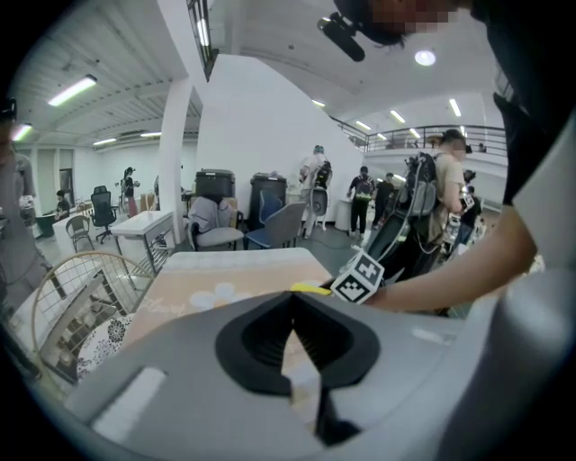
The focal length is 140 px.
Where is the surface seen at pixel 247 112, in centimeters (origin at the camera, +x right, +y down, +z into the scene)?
(-74.4, -210.2, 201.8)

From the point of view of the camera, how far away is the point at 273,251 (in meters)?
0.626

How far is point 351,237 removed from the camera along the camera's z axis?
111.00 inches

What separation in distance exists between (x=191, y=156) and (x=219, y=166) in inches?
102.37

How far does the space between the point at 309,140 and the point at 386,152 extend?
10.686 feet

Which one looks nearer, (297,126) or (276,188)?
(276,188)

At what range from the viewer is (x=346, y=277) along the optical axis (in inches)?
9.53

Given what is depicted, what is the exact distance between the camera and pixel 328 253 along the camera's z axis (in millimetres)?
2027

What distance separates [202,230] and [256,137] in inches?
80.01

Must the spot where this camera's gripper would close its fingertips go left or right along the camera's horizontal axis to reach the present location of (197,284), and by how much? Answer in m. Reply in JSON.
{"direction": "left", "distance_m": 0.290}

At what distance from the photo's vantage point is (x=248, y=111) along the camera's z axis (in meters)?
2.016

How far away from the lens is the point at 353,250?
2.213 metres

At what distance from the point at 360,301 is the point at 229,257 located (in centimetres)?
49.4

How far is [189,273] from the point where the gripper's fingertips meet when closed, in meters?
0.465

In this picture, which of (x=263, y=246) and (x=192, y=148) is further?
(x=192, y=148)

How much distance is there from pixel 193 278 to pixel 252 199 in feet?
5.803

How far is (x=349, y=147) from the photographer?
10.048 ft

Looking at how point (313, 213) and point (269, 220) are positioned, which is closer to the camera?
point (269, 220)

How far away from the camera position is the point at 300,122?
242.3 cm

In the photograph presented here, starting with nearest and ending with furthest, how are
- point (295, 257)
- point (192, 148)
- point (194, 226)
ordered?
point (295, 257), point (194, 226), point (192, 148)

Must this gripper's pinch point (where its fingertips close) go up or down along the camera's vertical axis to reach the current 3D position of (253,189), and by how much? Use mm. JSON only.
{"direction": "up", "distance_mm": 603}

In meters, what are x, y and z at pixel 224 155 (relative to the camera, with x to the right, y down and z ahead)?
(-1.152, -1.275, 2.164)

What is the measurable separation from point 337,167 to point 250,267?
3351mm

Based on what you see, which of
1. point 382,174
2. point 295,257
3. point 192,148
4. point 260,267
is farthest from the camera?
point 382,174

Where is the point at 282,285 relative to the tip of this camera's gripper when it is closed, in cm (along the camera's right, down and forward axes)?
(-2.8, 14.5, 31.2)

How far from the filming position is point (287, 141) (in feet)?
8.137

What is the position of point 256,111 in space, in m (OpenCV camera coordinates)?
(-0.587, -2.151, 2.065)
